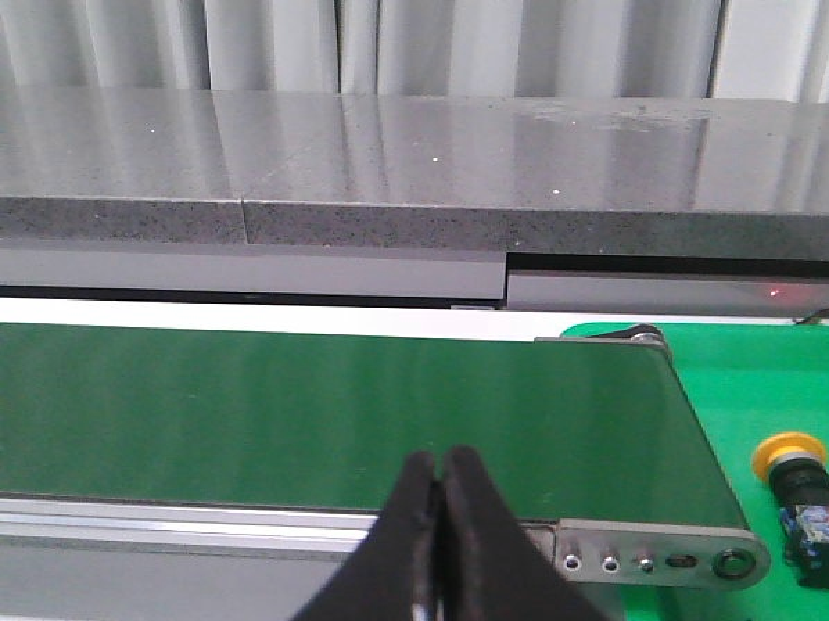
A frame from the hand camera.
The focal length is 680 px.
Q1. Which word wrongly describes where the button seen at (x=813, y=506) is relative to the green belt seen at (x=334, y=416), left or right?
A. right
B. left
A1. B. left

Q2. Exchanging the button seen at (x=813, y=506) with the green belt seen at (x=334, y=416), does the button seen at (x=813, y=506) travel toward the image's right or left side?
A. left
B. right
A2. A. left

